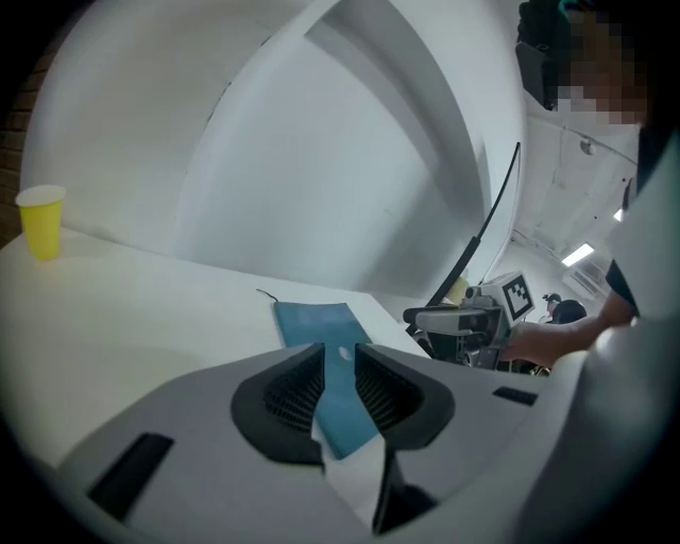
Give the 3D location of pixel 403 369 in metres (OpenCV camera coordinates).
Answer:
(0.030, 0.048, 0.067)

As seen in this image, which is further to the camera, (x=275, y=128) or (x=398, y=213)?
(x=398, y=213)

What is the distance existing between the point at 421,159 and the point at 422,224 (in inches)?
12.85

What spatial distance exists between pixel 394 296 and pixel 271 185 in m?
0.969

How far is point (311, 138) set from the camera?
0.341 metres

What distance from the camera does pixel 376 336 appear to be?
319mm

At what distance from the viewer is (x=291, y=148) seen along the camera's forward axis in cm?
33.3

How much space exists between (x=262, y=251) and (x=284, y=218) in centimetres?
11.7

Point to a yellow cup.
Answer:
(41, 221)

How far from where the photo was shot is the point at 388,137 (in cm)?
43.0

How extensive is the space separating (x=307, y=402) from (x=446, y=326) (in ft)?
0.642

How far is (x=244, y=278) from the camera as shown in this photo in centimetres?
25.6

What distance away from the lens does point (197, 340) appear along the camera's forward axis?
12.5 cm

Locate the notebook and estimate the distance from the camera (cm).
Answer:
(318, 325), 25.2 cm

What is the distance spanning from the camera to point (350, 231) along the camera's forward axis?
572mm

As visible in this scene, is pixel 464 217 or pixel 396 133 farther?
pixel 464 217

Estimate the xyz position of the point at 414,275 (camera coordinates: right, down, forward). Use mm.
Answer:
(506, 42, 1027)

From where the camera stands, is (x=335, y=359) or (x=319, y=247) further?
(x=319, y=247)

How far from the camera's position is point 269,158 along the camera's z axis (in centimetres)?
32.3
